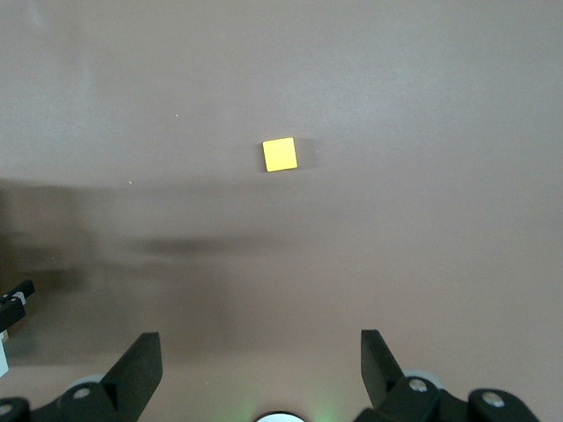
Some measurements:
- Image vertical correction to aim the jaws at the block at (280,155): Up
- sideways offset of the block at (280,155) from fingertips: 0.9 centimetres right
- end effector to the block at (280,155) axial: 41.3 centimetres
